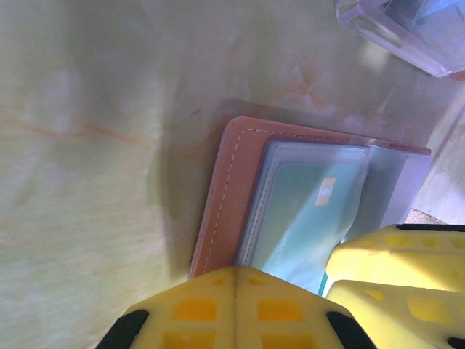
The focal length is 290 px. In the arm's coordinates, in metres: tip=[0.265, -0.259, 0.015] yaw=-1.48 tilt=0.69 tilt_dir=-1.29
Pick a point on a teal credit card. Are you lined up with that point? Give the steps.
Teal credit card: pixel (304, 206)
Spot straight below the gripper: (235, 263)
Error right in the picture ~ 0.025 m
Error up in the picture ~ 0.016 m
Picture right, in the arm's axes = (cos(yaw), sin(yaw)) = (cos(-1.48), sin(-1.48)) = (0.091, -0.996)
Picture up, in the arm's axes = (-sin(yaw), cos(yaw)) = (0.996, 0.091)
Move = error right * picture right + error up * picture up = 0.025 * (0.091, -0.996) + 0.016 * (0.996, 0.091) = (0.018, -0.023) m
Target = tip + move = (0.265, -0.259) + (0.018, -0.023) = (0.283, -0.282) m
Length of the move = sqrt(0.018**2 + (-0.023)**2) = 0.029 m
Lined up (within 0.02 m)? 0.029 >= 0.02, so no
